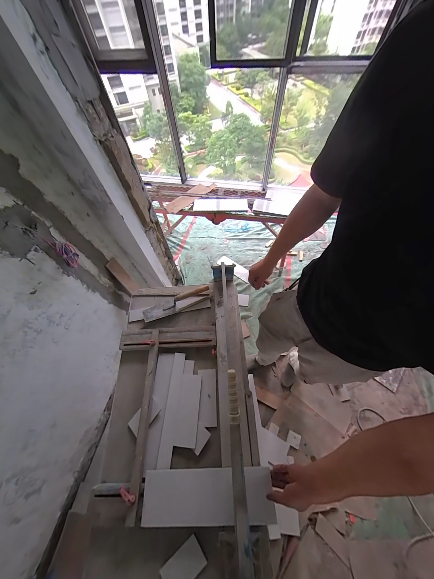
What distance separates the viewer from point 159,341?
81.6 cm

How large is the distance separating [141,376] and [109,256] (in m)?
0.703

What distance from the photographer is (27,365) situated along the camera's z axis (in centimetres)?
73.0

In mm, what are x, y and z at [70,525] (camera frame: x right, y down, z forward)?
(-839, 1349, 1073)

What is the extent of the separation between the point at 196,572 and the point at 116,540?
10.09 inches

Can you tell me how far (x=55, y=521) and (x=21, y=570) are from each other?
0.156 metres

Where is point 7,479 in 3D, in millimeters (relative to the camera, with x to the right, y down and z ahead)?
(-830, 753, 743)

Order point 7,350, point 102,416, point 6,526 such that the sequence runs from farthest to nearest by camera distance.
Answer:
1. point 102,416
2. point 6,526
3. point 7,350

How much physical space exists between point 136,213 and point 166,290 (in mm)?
433

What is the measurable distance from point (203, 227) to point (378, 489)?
2239 millimetres

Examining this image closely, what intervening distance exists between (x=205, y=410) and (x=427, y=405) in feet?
5.540

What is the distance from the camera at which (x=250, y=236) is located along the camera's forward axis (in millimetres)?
2125

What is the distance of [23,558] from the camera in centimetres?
87.3

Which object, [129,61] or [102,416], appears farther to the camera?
[129,61]

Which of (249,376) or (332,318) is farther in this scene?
(249,376)

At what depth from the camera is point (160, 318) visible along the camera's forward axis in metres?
0.881

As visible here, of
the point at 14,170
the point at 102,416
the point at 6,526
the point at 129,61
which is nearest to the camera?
the point at 14,170

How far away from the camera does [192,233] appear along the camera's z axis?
7.189 ft

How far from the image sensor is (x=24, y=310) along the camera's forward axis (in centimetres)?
68.9

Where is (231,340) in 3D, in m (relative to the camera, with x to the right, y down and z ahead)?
(0.063, 0.219, 0.809)

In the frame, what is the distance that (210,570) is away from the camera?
21.12 inches

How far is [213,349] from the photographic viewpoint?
80.8cm

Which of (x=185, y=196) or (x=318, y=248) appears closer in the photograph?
(x=185, y=196)
